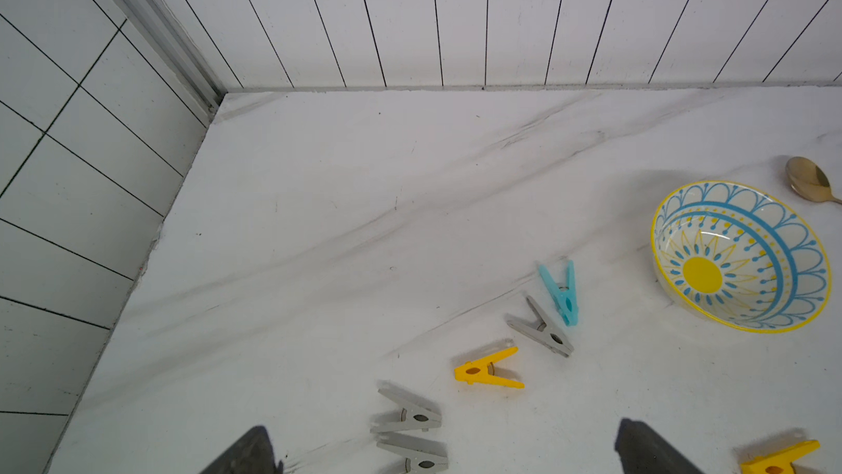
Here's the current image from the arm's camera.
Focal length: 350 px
Prompt: Estimate depth: the teal-blue plastic clothespin at <563, 297>. Reply in plain English.
Response: Somewhere near 305 mm.

Prompt: Estimate depth: the bowl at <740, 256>. Reply in plain English.
Response: Somewhere near 304 mm.

Prompt: Estimate depth: the spoon. Reply in plain English.
Response: Somewhere near 335 mm.

Prompt: Estimate depth: the yellow plastic clothespin at <771, 468>. Reply in plain English.
Response: Somewhere near 245 mm.

Prompt: Could you work out how far sideways the hand needs to shift to line up with the bowl? Reply in plain English.
Response: From here, 265 mm to the right.

Prompt: Is the teal-blue plastic clothespin at <563, 297> sitting left or right of the fingertips? Reply in plain English.
Response: Going by the photo, right.

Prompt: how far left right up down to get on the yellow plastic clothespin at <771, 468>
Reply in plain English.
Response: Roughly 236 mm to the right and 157 mm down.

Prompt: lateral offset of the spoon from the gripper fingers? Reply in plain English.
Response: Looks like 359 mm to the right.

